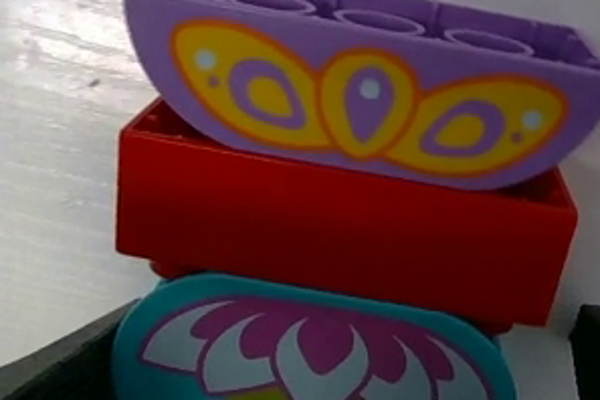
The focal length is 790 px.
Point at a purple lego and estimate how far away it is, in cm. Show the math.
Position in the image: (304, 67)
Edges: (132, 37), (597, 122)
Span in pixels = sqrt((597 - 132)^2 + (122 - 37)^2) = 473 px
True span ≈ 6.0 cm
Depth = focal length * true span / span in pixels = 790 * 6.0 / 473 = 10.0 cm
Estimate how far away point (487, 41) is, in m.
0.116
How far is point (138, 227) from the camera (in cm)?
10.8
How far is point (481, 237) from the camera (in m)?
0.107
